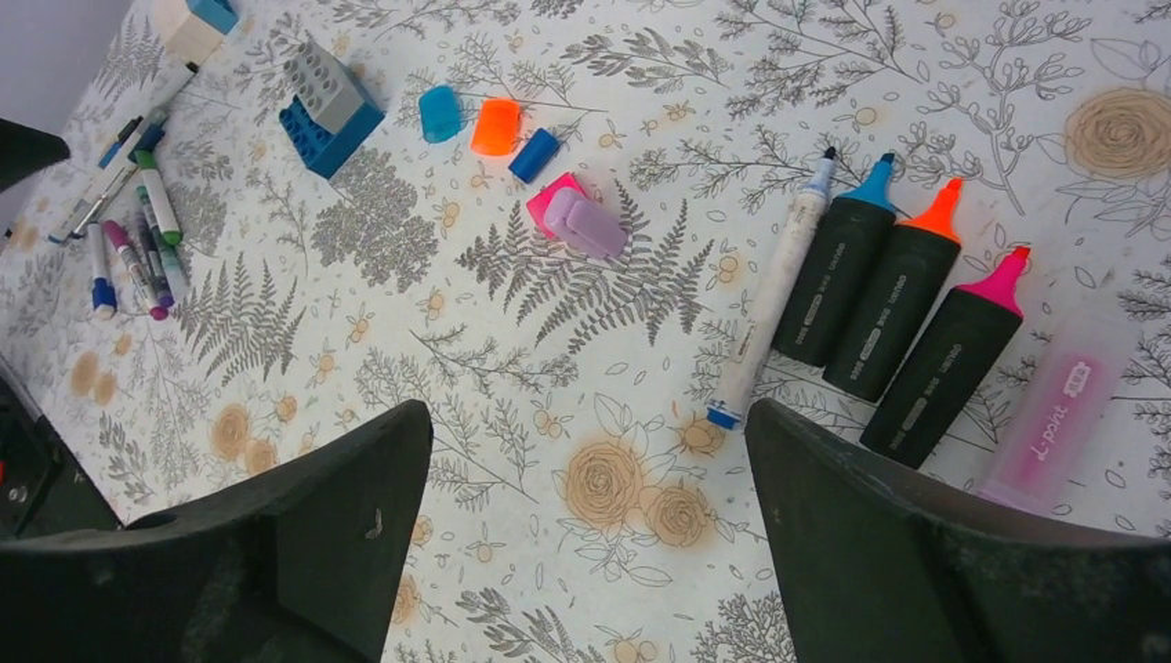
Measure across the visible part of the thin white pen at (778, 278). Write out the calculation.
Physical span ≈ 13.8 cm
Opposite edges: (720, 426), (829, 148)
Apparent span = √((829 − 720)² + (426 − 148)²) = 299 px
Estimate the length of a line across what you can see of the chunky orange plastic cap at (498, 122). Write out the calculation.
Physical span ≈ 3.6 cm
Opposite edges: (488, 155), (507, 98)
Apparent span = √((507 − 488)² + (155 − 98)²) = 60 px
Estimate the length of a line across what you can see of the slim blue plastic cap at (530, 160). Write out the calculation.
Physical span ≈ 3.1 cm
Opposite edges: (518, 176), (552, 134)
Apparent span = √((552 − 518)² + (176 − 134)²) = 54 px
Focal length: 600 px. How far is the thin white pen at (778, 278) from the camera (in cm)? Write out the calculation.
Depth = focal length × physical span / apparent span = 600 × 13.8 / 299 = 27.7 cm
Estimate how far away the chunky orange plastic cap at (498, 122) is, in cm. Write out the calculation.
Depth = focal length × physical span / apparent span = 600 × 3.6 / 60 = 36.0 cm
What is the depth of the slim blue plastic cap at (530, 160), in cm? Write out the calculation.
Depth = focal length × physical span / apparent span = 600 × 3.1 / 54 = 34.4 cm
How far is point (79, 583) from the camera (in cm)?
4.8
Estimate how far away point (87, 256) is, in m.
0.563
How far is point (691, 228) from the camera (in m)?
0.306
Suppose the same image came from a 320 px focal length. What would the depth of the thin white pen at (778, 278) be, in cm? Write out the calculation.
Depth = focal length × physical span / apparent span = 320 × 13.8 / 299 = 14.8 cm
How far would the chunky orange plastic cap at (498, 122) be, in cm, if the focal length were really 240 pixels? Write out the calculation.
Depth = focal length × physical span / apparent span = 240 × 3.6 / 60 = 14.4 cm
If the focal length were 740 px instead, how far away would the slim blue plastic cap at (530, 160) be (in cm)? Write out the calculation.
Depth = focal length × physical span / apparent span = 740 × 3.1 / 54 = 42.5 cm
